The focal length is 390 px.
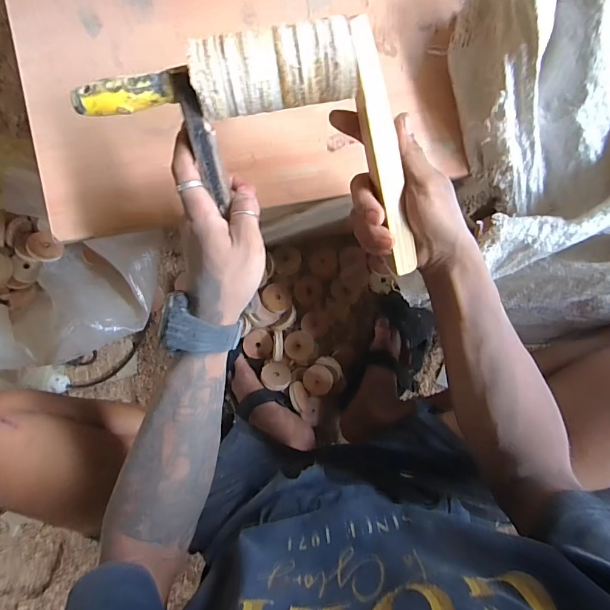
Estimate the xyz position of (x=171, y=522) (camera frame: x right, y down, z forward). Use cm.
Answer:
(-11.2, 18.4, 32.9)

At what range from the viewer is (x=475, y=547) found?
0.301m

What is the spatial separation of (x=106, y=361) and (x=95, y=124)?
18.29 inches

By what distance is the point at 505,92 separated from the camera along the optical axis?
358 millimetres

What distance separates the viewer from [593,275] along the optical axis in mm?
385

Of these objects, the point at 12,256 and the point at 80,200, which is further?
the point at 12,256

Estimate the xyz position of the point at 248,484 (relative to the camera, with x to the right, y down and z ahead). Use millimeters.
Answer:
(-72, 227, 494)

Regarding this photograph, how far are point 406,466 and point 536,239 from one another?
30.3 centimetres

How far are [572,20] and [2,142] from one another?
0.678m

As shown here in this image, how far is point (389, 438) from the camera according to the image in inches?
20.22

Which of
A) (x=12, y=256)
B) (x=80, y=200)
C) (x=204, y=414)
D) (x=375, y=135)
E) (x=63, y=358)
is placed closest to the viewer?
(x=375, y=135)

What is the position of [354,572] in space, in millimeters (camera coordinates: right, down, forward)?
(38, 206, 301)

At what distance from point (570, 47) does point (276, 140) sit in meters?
0.277

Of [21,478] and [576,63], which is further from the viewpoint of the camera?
[21,478]

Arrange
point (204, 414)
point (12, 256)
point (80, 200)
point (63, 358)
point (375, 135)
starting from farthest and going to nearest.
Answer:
point (12, 256) → point (63, 358) → point (80, 200) → point (204, 414) → point (375, 135)

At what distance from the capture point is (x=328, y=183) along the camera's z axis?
0.406 metres

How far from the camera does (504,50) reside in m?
0.355

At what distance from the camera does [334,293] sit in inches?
27.58

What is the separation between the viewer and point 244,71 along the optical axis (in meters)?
0.256

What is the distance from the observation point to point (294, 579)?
0.963ft

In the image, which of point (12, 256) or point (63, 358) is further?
point (12, 256)

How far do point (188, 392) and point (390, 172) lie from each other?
0.235 metres

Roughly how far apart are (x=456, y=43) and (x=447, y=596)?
46.5 centimetres
